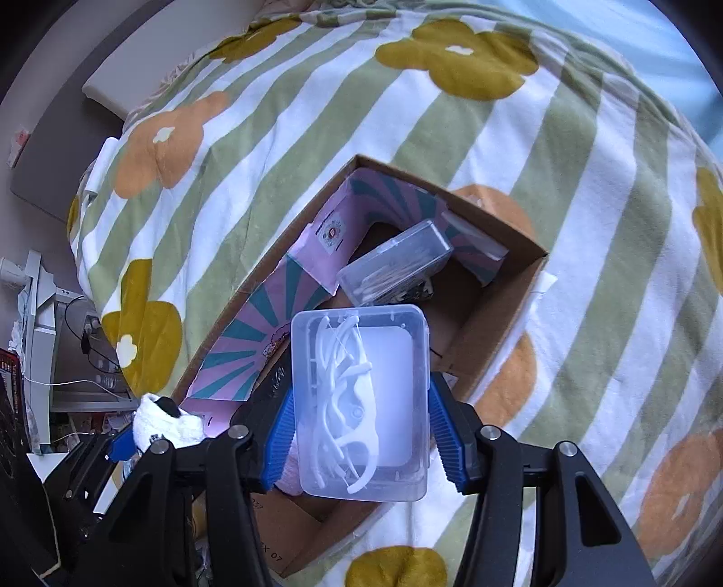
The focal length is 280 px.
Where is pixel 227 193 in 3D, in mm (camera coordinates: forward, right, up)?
(319, -179, 149)

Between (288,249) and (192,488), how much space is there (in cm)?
17.0

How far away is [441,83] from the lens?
26.4cm

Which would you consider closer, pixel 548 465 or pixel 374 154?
pixel 548 465

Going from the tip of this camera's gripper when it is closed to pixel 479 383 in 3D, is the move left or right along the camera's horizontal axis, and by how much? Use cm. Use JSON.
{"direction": "right", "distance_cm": 6.5}

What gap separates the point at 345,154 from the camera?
288mm

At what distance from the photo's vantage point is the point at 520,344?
8.81 inches

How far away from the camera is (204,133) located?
0.340 metres

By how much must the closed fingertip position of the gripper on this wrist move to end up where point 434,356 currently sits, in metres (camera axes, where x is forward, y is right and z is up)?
(0.106, 0.064, -0.008)

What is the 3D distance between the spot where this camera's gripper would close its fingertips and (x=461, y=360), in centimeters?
8.7

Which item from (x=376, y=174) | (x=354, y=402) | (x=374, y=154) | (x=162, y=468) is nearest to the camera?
(x=162, y=468)

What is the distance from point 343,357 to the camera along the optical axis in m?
0.109

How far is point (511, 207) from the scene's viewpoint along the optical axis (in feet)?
0.783

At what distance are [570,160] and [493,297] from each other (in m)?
0.209

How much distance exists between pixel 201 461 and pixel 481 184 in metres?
0.307

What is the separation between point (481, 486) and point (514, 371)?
19.3 cm

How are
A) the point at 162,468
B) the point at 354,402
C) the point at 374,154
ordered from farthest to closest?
the point at 374,154 > the point at 354,402 > the point at 162,468

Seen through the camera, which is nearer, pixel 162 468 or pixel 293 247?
pixel 162 468

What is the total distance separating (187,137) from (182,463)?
50.1 cm

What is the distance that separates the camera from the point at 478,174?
251 millimetres

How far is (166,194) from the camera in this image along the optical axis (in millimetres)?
341

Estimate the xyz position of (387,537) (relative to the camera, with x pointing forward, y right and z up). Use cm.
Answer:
(19.3, 2.4, -21.8)

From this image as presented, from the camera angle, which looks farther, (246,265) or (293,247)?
(246,265)

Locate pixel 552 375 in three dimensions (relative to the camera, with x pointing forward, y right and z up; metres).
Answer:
(0.213, 0.182, -0.066)

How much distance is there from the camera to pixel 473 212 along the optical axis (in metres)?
0.171

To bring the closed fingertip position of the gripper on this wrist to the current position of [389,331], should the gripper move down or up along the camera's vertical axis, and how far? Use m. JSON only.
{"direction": "up", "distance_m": 0.026}
